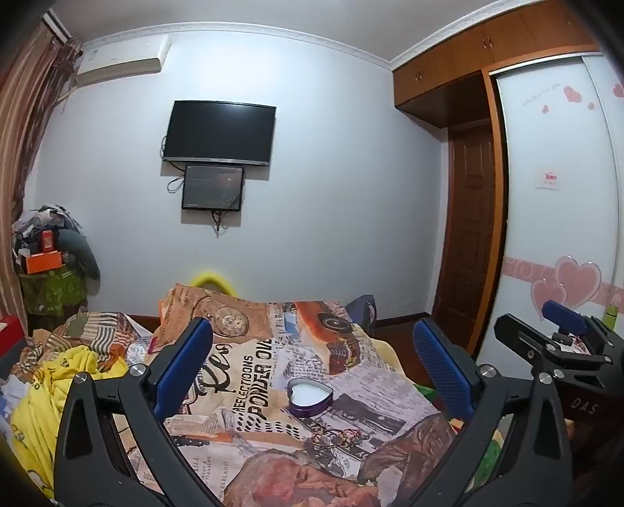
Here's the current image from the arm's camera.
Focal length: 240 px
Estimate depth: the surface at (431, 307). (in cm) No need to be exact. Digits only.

224

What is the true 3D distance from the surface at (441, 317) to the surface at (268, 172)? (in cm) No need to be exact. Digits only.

205

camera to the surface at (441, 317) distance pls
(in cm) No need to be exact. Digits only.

209

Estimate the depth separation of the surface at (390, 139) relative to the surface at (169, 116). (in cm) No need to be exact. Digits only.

60

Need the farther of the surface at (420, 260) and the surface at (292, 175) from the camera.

surface at (420, 260)

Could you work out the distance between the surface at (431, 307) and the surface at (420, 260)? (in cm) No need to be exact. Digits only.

54

